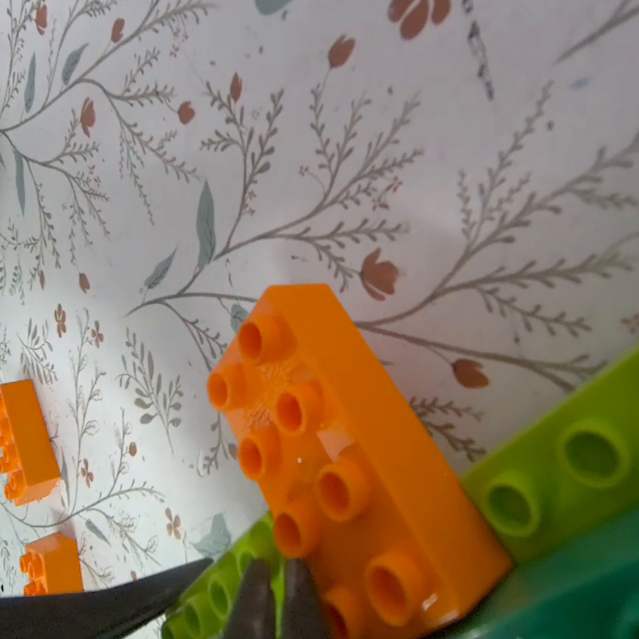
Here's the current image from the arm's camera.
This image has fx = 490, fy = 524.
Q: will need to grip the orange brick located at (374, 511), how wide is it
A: 3.2cm
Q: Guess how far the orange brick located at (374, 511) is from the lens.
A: 8.3cm
